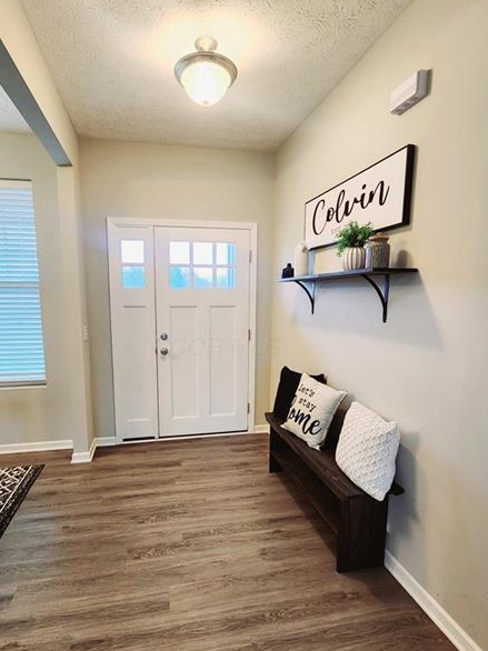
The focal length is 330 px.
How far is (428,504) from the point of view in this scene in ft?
4.91

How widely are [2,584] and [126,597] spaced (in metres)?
0.63

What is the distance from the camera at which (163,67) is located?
197cm

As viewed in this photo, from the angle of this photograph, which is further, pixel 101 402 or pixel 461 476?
pixel 101 402

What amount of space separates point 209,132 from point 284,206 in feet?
2.85

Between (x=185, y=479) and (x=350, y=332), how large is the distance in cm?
161

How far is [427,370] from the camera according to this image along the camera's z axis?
1.52 meters

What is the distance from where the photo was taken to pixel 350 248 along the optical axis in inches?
70.2

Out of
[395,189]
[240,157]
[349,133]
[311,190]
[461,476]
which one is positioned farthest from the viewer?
[240,157]

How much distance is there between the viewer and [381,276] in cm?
178

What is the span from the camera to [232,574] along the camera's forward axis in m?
1.56

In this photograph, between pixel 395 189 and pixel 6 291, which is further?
pixel 6 291

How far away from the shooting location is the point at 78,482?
7.52ft

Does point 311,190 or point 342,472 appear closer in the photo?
point 342,472

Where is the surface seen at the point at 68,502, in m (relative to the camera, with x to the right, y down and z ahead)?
(-1.21, 1.22, 2.05)

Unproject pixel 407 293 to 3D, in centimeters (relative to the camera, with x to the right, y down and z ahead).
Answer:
(76, -14, 164)

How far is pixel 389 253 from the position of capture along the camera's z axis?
171 centimetres

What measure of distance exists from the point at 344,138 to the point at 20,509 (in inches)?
124

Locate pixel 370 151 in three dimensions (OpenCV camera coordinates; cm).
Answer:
(67, -94, 192)

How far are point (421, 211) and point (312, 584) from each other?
1.83 meters

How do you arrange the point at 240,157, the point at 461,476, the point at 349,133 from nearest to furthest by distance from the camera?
the point at 461,476, the point at 349,133, the point at 240,157

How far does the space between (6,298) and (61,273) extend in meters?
0.53

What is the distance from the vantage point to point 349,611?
143cm
